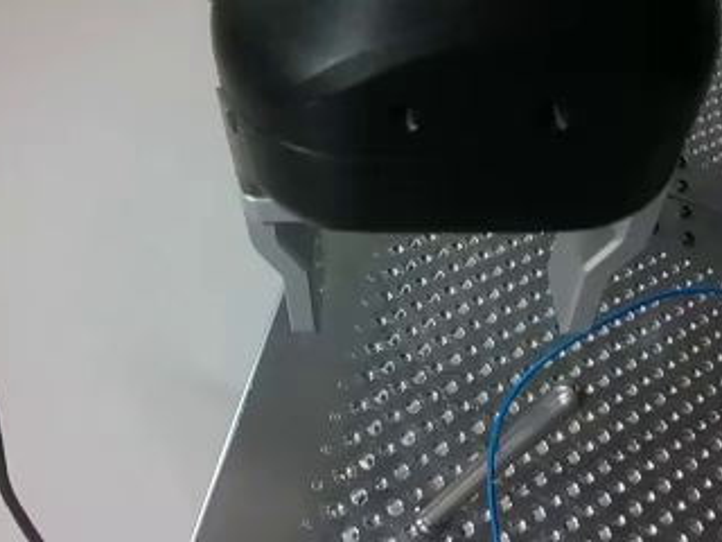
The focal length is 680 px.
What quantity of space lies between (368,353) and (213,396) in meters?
0.094

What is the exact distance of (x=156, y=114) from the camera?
0.488m

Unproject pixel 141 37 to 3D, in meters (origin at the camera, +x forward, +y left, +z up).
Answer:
(0.529, 0.165, 0.175)

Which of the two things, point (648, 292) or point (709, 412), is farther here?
point (648, 292)

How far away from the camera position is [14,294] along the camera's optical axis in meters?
0.382

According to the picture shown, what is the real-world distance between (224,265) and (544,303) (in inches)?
8.47

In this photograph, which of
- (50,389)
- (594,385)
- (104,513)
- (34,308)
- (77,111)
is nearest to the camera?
(104,513)

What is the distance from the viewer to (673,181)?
1.895 ft

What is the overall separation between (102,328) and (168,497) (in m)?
0.102

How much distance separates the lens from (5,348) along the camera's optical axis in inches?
14.30

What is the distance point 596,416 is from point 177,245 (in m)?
0.282

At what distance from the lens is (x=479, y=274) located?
467 mm

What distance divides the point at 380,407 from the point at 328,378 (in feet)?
0.112

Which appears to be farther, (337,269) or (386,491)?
(337,269)

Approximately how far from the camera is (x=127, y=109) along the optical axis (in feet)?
1.586

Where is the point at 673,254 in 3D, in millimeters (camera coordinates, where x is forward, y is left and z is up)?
(527, -243, 13)

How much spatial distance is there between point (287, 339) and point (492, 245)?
17.1cm

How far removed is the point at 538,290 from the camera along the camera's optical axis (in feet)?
1.546

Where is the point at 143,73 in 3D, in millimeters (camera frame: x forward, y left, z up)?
(507, 157, 142)

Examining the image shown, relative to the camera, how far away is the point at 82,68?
0.495 metres

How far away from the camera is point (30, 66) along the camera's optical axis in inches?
19.06

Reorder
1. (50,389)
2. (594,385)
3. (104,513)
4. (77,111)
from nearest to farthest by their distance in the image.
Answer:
(104,513)
(50,389)
(594,385)
(77,111)
